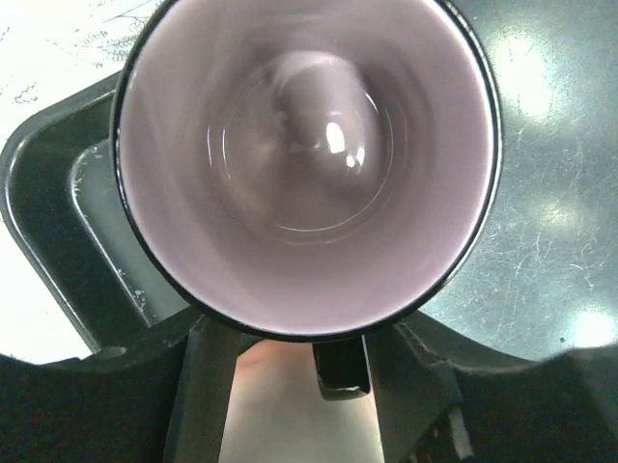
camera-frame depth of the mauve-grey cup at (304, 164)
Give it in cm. 14.4 cm.
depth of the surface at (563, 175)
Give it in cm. 17.2 cm.
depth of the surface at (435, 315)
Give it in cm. 19.2 cm.
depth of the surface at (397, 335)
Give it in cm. 9.0 cm.
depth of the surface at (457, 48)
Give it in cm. 8.0 cm.
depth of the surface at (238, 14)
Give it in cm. 8.9 cm.
